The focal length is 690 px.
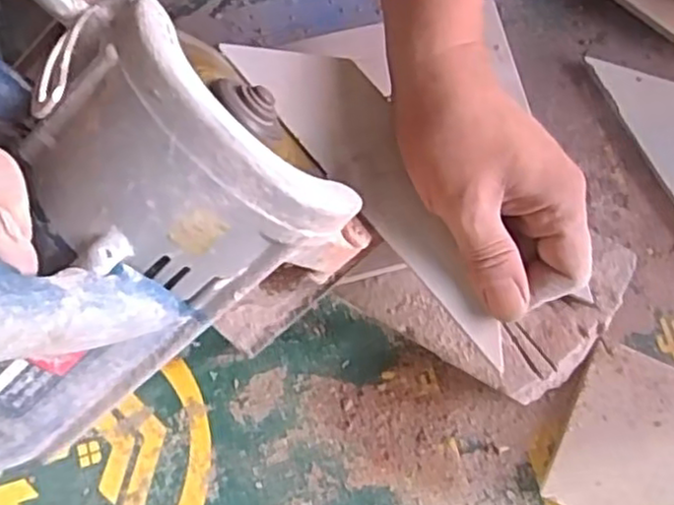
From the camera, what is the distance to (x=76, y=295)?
228 mm

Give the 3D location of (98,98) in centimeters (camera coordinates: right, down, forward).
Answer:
(-8.5, -5.6, 25.4)

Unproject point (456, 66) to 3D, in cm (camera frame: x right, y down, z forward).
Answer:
(5.2, -8.1, 28.8)

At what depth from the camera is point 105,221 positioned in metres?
0.25

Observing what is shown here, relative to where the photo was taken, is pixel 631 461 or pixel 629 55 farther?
pixel 629 55

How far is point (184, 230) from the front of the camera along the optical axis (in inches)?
9.94

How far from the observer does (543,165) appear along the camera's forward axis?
0.942ft

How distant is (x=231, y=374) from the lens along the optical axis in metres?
0.44

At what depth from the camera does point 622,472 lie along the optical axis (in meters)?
0.40

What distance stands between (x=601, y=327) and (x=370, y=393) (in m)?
0.14

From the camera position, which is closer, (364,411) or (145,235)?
(145,235)

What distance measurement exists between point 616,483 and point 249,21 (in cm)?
37.4

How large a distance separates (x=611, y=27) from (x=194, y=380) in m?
0.35

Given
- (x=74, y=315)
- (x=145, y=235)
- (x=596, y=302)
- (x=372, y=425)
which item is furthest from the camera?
(x=372, y=425)

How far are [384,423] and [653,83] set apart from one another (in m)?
0.28

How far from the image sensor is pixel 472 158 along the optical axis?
11.07 inches

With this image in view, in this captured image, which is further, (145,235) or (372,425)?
(372,425)

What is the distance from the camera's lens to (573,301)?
0.38m

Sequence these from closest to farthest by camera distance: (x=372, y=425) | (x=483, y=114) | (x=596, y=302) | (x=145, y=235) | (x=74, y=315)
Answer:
(x=74, y=315)
(x=145, y=235)
(x=483, y=114)
(x=596, y=302)
(x=372, y=425)

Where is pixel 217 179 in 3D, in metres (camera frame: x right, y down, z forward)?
(-0.041, -0.026, 0.244)

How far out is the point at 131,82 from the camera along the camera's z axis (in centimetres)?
24.3

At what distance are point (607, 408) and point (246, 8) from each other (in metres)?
0.35

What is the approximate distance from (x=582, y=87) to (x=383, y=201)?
0.20m
